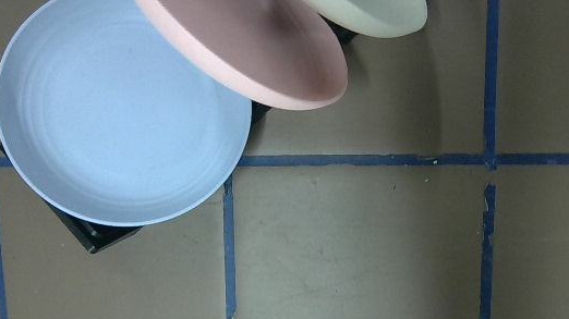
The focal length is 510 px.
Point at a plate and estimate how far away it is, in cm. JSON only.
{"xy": [121, 134], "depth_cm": 45.7}
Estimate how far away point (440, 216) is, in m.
0.457
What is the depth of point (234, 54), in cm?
31.4
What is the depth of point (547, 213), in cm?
44.7
